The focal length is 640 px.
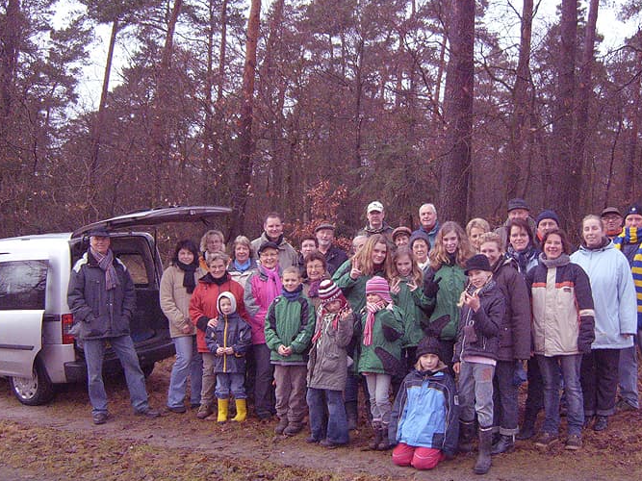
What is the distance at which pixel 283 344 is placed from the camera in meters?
6.37

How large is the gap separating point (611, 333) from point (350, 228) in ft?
38.5

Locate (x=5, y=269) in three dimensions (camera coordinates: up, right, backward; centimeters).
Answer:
(-35, -373, -766)

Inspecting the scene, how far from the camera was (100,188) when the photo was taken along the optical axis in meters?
15.2

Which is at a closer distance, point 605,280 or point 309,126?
point 605,280

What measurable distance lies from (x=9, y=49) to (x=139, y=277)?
1151 centimetres

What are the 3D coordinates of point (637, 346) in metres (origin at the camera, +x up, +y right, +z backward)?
(-1.14, 3.40, -6.88)

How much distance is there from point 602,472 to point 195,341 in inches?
173

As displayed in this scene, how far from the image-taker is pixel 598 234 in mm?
6006

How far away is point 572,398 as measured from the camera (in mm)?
5670

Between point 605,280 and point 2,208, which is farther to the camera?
point 2,208

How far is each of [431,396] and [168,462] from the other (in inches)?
93.5

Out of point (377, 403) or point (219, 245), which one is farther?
point (219, 245)

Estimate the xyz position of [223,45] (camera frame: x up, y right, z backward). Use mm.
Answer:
(5722, -2852, -18866)

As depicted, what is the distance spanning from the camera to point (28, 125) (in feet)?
52.7

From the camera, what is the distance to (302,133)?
16.1 meters

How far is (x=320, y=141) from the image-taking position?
1728 cm

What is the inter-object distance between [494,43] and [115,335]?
48.2 ft

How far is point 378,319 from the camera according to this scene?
5.83m

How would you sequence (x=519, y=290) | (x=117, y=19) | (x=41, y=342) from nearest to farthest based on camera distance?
(x=519, y=290) → (x=41, y=342) → (x=117, y=19)

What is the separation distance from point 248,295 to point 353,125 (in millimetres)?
13120

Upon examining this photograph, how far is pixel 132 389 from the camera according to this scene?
723cm

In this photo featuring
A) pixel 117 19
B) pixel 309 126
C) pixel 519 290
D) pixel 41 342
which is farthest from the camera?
pixel 117 19
